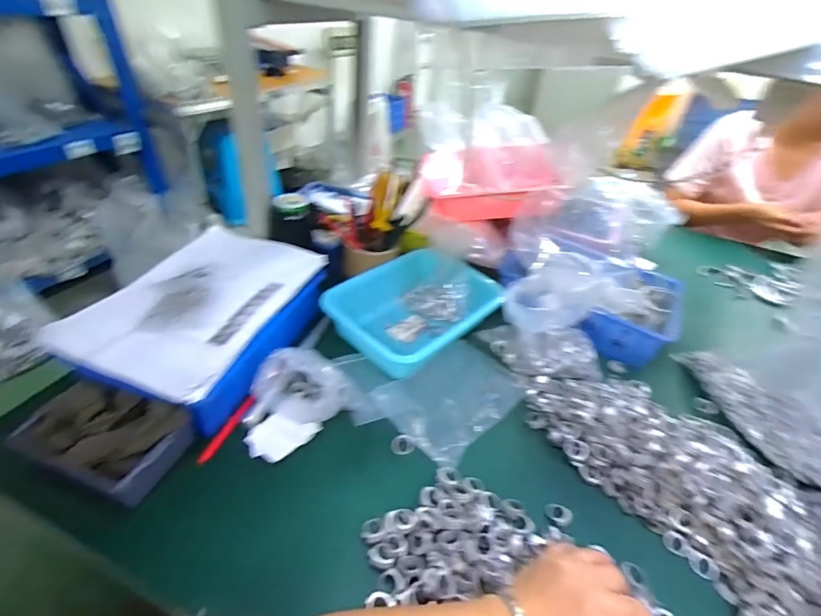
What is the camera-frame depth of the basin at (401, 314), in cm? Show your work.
Edges: (352, 347), (465, 262)
True size parallel to the image plane ≈ 23.7 cm
Apparent size = √((465 - 352)² + (347 - 262)²) = 141 px
Focal length ≈ 400 px
Distance = focal length · true size / apparent size = 400 · 23.7 / 141 = 67.2 cm
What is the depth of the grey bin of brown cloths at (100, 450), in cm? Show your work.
Edges: (5, 441), (194, 427)
True size parallel to the image plane ≈ 21.2 cm
Apparent size = √((194 - 5)² + (441 - 427)²) = 190 px
Distance = focal length · true size / apparent size = 400 · 21.2 / 190 = 44.6 cm
